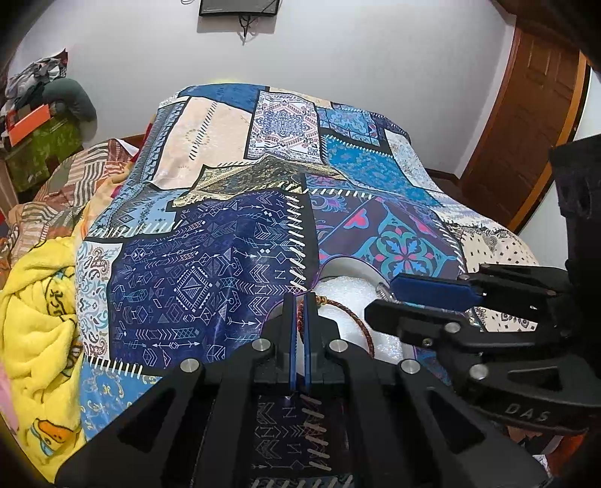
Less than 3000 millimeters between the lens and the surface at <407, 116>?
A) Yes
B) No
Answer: A
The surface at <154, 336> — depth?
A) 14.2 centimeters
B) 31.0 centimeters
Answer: A
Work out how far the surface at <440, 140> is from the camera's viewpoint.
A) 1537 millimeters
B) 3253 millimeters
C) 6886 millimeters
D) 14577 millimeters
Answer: A
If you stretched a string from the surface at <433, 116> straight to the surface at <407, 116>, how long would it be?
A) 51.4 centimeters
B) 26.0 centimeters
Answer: B
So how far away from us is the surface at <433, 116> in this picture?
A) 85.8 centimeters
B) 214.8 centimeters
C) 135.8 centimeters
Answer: C
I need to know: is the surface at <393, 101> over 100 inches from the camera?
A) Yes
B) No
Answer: B
